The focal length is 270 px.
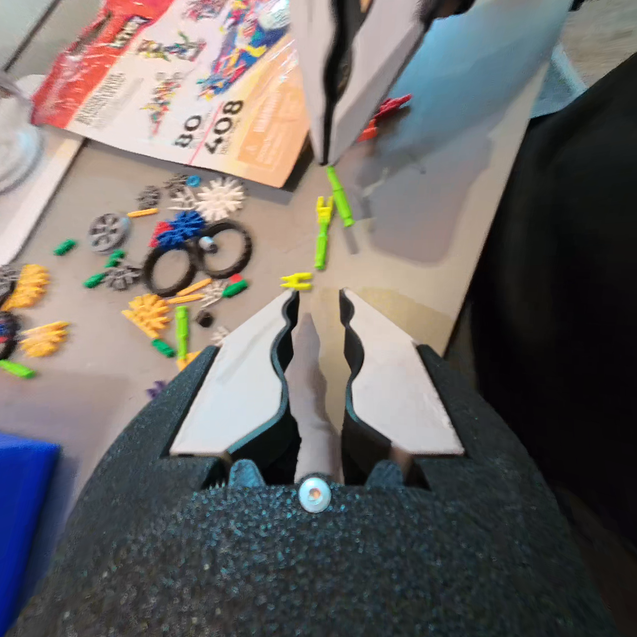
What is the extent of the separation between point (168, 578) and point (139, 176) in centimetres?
29.1

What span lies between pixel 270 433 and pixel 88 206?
29.4 centimetres

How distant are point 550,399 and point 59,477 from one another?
313 mm

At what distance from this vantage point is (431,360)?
8.8 centimetres

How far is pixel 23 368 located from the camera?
8.22 inches

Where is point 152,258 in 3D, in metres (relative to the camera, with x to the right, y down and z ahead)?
(-0.125, -0.045, 0.207)

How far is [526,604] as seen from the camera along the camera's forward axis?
0.038 meters

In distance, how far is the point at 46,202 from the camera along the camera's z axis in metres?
0.259

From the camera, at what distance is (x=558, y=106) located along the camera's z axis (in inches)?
7.96

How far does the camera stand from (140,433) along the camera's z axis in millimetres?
66

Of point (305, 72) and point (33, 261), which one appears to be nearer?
point (305, 72)

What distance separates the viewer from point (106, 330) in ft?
0.675

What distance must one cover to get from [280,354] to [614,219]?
0.164 meters

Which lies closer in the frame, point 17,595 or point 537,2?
point 17,595

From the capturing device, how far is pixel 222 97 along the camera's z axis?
220 mm

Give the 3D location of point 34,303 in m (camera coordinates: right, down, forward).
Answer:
(-0.237, -0.012, 0.231)

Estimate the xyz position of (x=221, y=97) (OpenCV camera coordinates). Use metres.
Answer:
(-0.077, -0.176, 0.221)

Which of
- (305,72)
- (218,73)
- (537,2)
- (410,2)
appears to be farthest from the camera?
(218,73)

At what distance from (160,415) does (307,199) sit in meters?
0.168

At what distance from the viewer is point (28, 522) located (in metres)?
0.165

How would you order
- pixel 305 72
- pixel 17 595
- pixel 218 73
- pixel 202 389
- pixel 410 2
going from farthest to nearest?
1. pixel 218 73
2. pixel 17 595
3. pixel 305 72
4. pixel 410 2
5. pixel 202 389

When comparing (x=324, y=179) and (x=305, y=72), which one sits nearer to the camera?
(x=305, y=72)

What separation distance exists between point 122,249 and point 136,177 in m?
0.070
